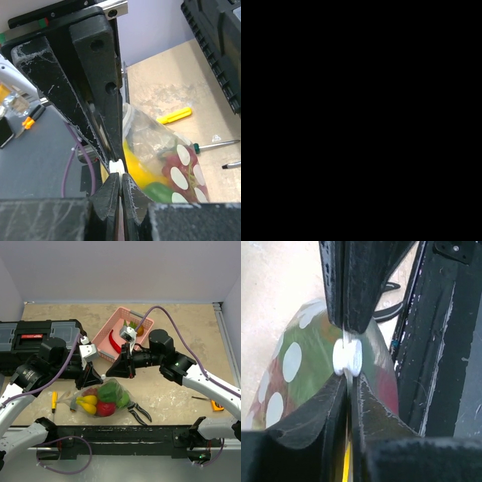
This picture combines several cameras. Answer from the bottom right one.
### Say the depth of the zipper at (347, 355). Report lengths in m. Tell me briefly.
From the lens, the zipper at (347, 355) is about 0.125 m away.

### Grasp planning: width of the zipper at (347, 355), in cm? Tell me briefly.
Measured across, the zipper at (347, 355) comes to 1.3 cm.

